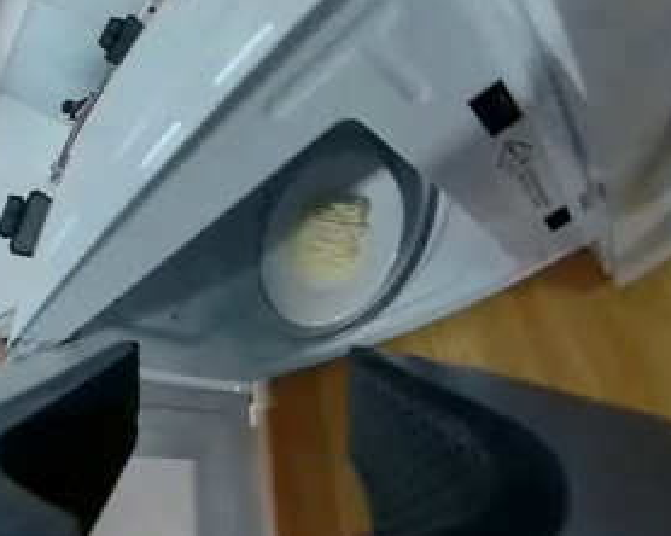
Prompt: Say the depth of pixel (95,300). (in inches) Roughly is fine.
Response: Roughly 6 inches from the viewpoint.

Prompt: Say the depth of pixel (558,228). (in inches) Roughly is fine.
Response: Roughly 7 inches from the viewpoint.

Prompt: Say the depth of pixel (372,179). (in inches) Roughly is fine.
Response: Roughly 11 inches from the viewpoint.

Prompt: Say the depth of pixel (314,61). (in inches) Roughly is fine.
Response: Roughly 3 inches from the viewpoint.

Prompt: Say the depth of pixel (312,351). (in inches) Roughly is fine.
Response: Roughly 12 inches from the viewpoint.

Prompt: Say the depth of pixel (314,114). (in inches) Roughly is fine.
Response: Roughly 3 inches from the viewpoint.

